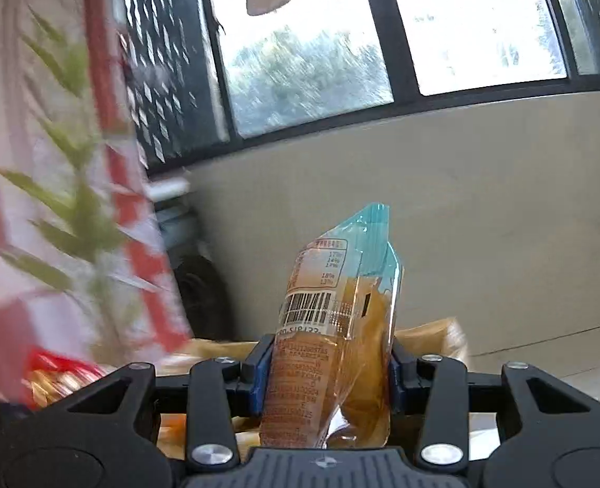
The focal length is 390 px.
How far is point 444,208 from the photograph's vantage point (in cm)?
135.3

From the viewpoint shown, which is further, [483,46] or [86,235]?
[483,46]

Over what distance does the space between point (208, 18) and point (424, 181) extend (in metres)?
1.179

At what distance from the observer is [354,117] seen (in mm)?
1474

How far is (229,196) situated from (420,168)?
0.738 metres

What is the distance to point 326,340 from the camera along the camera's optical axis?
112 mm

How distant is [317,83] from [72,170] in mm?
1112

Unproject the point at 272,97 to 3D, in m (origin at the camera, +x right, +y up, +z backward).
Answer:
(-0.122, 0.614, -1.570)

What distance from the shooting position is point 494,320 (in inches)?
55.00

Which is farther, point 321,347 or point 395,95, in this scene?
point 395,95

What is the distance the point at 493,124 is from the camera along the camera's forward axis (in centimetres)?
124.2

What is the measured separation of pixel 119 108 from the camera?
0.800m

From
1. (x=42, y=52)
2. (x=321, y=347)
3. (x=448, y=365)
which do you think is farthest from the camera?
(x=42, y=52)

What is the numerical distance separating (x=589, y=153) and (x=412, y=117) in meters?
0.710

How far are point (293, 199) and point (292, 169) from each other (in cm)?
11.3

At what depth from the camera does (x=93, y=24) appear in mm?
717

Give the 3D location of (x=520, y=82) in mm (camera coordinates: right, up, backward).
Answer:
(874, 656, -1300)

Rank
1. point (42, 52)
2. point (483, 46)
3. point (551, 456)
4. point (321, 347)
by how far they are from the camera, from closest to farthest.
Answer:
point (551, 456)
point (321, 347)
point (42, 52)
point (483, 46)

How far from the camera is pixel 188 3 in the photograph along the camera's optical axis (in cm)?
156.7

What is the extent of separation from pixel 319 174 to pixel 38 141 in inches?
39.80

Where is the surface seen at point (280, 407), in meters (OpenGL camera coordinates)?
(-0.006, -0.048, -0.107)

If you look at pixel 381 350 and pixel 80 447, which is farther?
pixel 381 350

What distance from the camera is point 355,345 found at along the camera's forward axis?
0.112 metres
